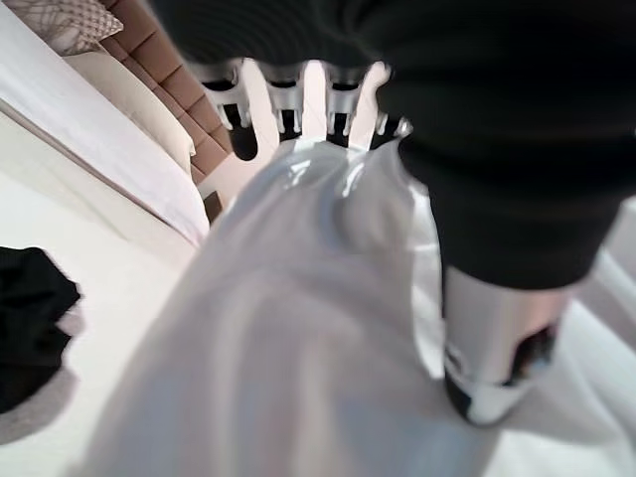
Of pixel 236,267 and pixel 463,320, which lies nearer to the camera?
Pixel 463,320.

What's the camera depth reading for pixel 276,248? Report lengths in centimeters. Round it. Spell it out.
Twelve centimetres.

i need the depth for pixel 426,324
Report lengths in centimeters. Round it. Spell it out.
Thirteen centimetres.

What's the camera depth reading for pixel 278,199? Report lengths in centimeters. Round it. Spell it out.
Twelve centimetres.

